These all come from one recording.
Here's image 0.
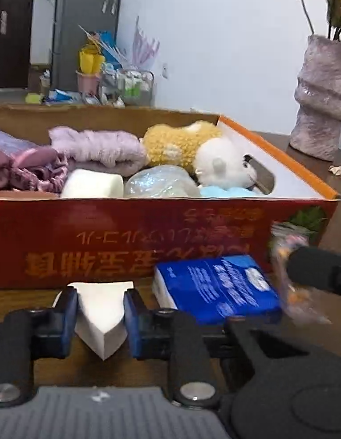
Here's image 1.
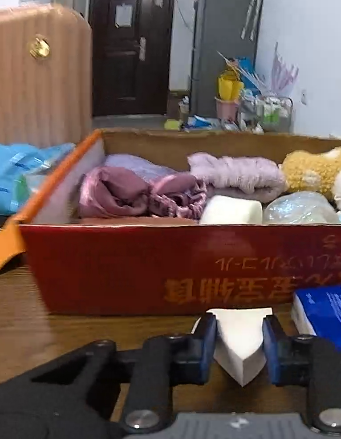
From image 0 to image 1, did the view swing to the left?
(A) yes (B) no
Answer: A
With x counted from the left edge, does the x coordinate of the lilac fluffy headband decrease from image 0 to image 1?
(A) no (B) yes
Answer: A
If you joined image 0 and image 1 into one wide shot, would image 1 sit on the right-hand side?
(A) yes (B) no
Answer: B
